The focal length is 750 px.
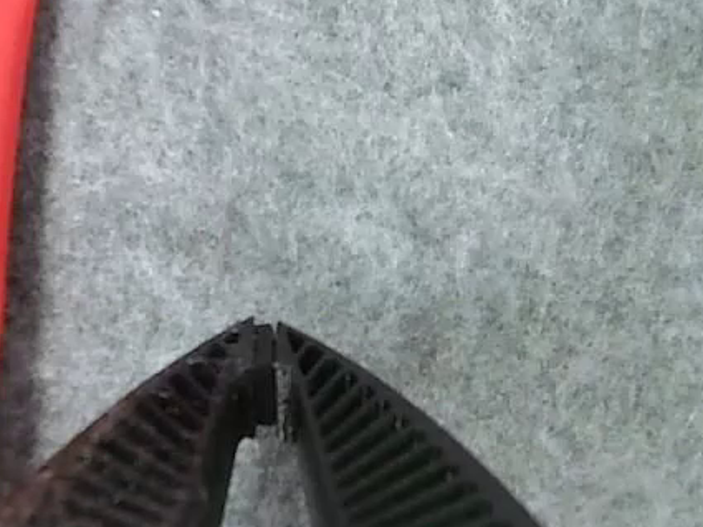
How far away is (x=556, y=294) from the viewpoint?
0.471 ft

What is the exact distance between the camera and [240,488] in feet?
0.443

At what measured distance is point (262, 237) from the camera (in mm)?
136

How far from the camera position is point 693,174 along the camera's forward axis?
0.485 ft

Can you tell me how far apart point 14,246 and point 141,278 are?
0.89 inches

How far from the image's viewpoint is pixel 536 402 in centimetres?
14.3

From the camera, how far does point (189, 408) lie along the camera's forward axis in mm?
101

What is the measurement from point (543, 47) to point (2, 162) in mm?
100

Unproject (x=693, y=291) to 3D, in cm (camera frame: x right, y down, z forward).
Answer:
(6.6, 0.5, 14.8)

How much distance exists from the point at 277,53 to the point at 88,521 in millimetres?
87

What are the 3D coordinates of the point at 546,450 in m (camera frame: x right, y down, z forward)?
(0.036, 0.035, 0.143)

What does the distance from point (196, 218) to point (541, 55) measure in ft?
0.236

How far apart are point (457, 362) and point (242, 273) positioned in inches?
1.69

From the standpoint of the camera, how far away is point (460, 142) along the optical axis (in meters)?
0.141

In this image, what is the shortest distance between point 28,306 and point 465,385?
0.261ft

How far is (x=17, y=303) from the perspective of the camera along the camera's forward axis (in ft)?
0.424

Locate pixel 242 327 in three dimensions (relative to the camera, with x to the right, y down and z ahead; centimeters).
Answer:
(-1.8, 1.1, 12.5)

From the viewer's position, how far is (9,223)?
0.128 meters
